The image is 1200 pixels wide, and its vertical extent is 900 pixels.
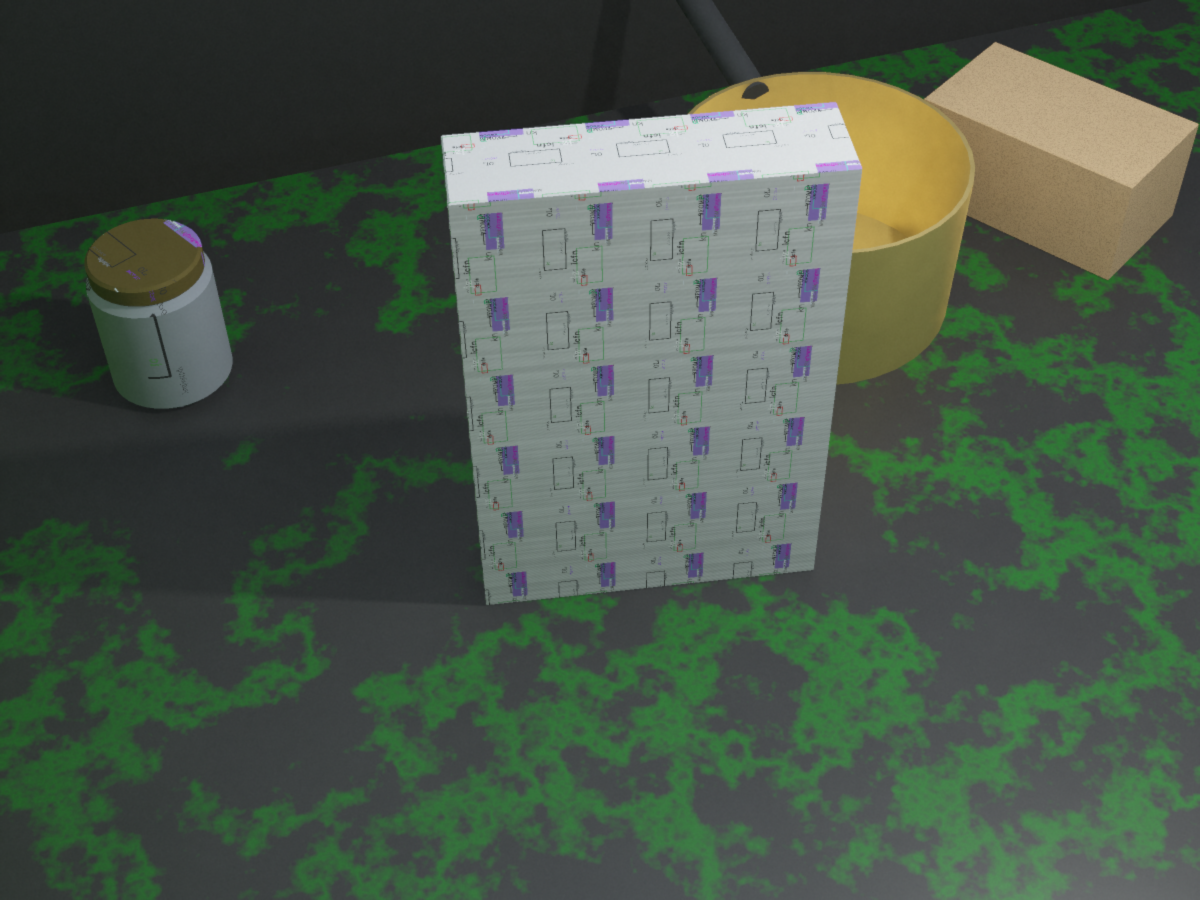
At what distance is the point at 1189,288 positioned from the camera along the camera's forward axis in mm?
1192

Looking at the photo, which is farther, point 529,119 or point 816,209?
point 529,119

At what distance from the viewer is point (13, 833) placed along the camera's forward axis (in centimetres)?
89.6

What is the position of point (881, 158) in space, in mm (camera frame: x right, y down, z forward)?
(201, -208, 1208)

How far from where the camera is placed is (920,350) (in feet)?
3.76

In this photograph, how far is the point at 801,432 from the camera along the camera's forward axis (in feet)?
3.04

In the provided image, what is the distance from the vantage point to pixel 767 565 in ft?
3.30

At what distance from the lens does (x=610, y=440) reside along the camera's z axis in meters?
0.91

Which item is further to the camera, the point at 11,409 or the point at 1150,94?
the point at 1150,94

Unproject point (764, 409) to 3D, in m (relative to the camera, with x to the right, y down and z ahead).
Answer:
(0.089, -0.022, 0.911)

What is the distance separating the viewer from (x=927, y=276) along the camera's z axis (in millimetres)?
1089

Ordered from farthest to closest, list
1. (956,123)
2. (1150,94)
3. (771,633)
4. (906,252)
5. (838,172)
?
(1150,94) → (956,123) → (906,252) → (771,633) → (838,172)

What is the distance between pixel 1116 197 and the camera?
115.3 centimetres

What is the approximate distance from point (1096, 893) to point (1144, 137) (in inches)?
22.02

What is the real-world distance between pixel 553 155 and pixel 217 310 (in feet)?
1.21

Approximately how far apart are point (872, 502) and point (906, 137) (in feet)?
0.94

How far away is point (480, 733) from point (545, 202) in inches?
12.24
